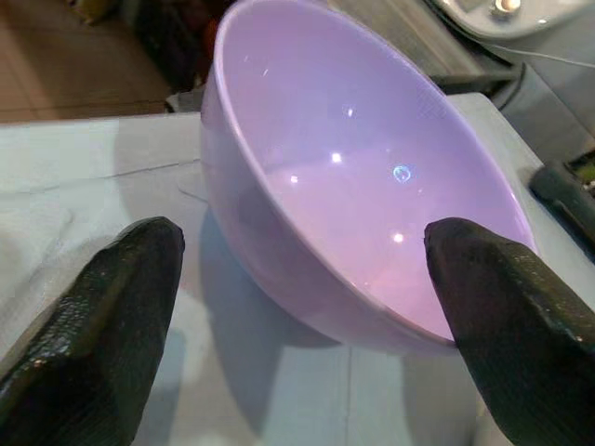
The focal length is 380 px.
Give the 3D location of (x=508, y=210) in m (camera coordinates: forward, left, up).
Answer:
(0.181, -0.100, 0.003)

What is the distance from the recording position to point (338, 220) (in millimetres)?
186

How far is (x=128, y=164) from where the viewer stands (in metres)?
0.150

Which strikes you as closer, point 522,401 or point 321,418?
point 522,401

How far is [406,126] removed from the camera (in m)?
0.196

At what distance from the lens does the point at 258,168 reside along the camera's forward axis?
8.3 cm

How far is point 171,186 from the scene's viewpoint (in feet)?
0.507

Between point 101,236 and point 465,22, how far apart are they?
616 mm

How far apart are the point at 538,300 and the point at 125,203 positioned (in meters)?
0.131

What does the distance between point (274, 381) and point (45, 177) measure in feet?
0.348

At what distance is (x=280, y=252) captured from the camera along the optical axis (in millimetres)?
90

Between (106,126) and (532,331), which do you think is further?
(106,126)

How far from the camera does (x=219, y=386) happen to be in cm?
11.9

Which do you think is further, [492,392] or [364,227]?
[364,227]

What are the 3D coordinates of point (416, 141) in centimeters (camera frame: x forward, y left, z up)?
(19.9, -6.2, 4.0)

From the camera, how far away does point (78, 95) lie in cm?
88.1

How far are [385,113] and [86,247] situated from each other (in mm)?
147

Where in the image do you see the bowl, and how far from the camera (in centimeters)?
(352, 205), 19.2 centimeters
